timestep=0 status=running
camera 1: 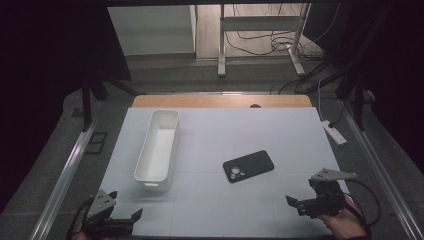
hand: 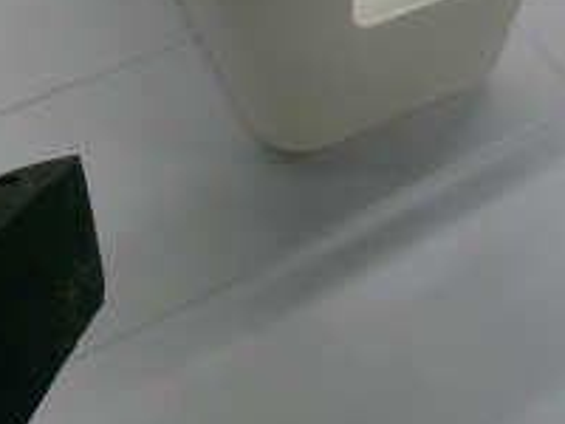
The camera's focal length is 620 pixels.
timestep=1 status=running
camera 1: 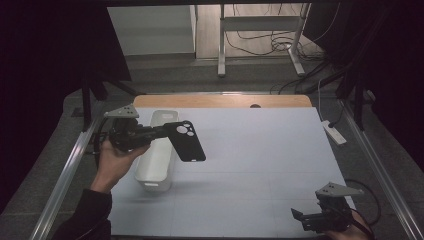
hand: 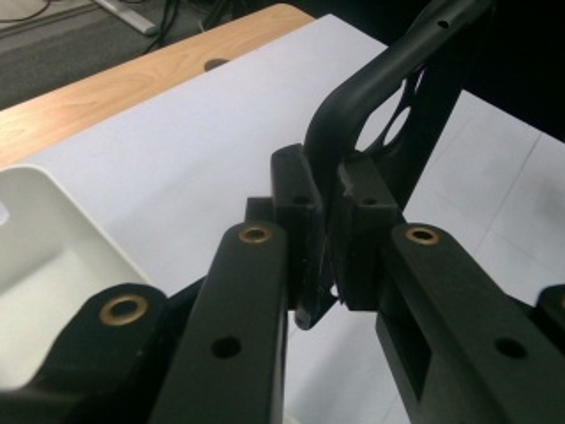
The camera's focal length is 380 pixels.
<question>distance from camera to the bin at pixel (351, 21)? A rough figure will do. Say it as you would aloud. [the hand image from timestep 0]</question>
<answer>fifteen centimetres</answer>
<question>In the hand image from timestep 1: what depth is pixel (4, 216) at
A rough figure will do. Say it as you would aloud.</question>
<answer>thirty-three centimetres</answer>
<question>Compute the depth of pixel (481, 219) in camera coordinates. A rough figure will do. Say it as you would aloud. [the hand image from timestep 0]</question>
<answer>eighteen centimetres</answer>
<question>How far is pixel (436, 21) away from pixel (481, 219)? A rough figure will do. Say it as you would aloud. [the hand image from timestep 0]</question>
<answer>six centimetres</answer>
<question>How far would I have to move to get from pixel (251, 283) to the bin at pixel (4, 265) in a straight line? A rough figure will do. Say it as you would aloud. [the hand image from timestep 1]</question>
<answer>thirty centimetres</answer>
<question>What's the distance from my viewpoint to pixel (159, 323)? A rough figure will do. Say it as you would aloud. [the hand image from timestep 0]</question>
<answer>seventeen centimetres</answer>
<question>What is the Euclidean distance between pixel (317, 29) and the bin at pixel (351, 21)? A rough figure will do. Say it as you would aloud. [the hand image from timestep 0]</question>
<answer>one centimetre</answer>
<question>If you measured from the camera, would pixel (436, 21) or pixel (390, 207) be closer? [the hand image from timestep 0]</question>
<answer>pixel (436, 21)</answer>
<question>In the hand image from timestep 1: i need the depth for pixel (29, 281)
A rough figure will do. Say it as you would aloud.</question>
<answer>thirty centimetres</answer>
